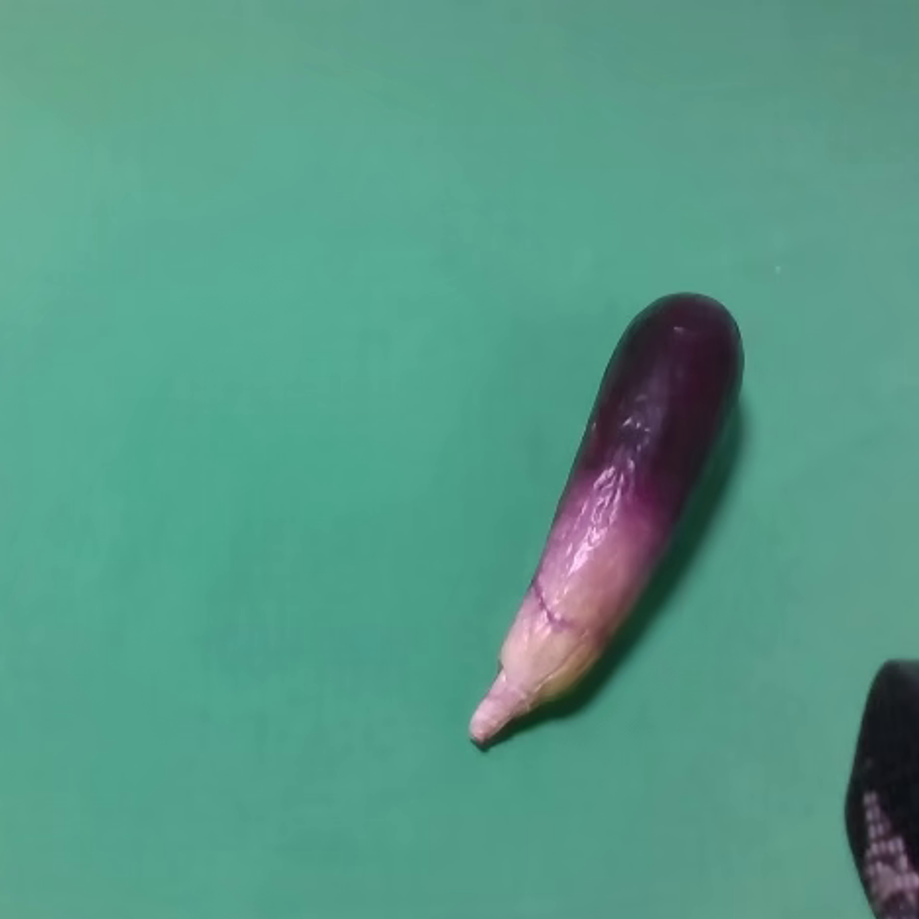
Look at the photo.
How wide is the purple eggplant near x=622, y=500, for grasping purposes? around 3.4 centimeters
